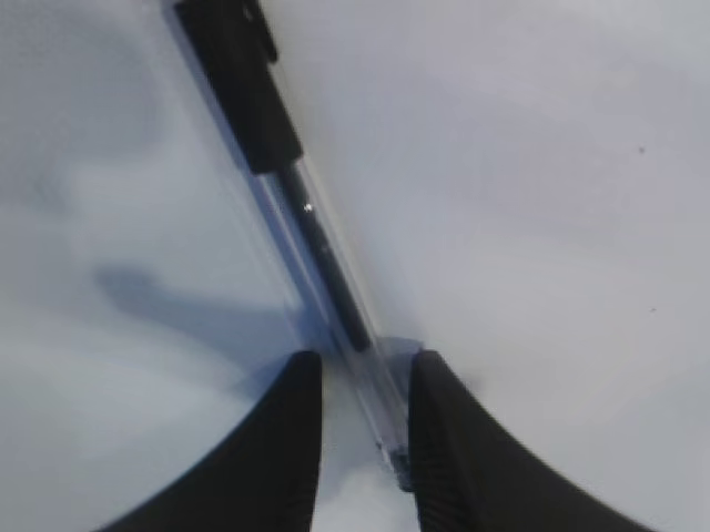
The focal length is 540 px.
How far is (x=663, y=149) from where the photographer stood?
0.112 m

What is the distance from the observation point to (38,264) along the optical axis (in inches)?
4.24

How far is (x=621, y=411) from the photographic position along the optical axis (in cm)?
13.6

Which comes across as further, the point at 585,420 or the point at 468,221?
the point at 585,420

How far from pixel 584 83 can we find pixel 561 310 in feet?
0.162

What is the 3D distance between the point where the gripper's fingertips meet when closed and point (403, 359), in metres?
0.011

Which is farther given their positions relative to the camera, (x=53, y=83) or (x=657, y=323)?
(x=657, y=323)

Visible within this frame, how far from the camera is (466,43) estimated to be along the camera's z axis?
0.101 meters

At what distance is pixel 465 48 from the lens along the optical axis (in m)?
0.101

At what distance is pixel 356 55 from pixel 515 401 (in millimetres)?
88

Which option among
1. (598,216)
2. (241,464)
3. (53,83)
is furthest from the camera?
(598,216)

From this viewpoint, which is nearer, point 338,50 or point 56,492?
point 338,50

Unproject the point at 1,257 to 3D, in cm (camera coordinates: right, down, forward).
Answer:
(-6.8, 0.2, 10.6)

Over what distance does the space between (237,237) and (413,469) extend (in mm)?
60

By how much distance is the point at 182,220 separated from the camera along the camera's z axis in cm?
10.7

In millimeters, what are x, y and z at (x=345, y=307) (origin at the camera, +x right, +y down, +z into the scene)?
(-2, 13, 115)

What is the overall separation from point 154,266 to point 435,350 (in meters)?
0.063

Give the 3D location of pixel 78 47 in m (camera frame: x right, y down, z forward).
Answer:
(-0.047, -0.034, 0.094)

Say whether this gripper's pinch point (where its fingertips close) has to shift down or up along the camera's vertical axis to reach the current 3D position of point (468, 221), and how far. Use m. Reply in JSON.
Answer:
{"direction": "up", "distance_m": 0.037}

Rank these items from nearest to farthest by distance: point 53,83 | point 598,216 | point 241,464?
point 241,464, point 53,83, point 598,216

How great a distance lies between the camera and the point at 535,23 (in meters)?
0.101

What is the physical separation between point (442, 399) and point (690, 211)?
7.0 cm

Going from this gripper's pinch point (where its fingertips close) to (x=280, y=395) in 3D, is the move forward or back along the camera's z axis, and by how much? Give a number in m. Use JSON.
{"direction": "back", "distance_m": 0.024}

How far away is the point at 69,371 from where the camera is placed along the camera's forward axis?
117 millimetres

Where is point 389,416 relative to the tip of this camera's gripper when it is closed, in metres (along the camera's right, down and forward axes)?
(0.006, 0.008, 0.007)

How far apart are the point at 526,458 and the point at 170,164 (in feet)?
0.258

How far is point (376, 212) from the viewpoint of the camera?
11.1cm
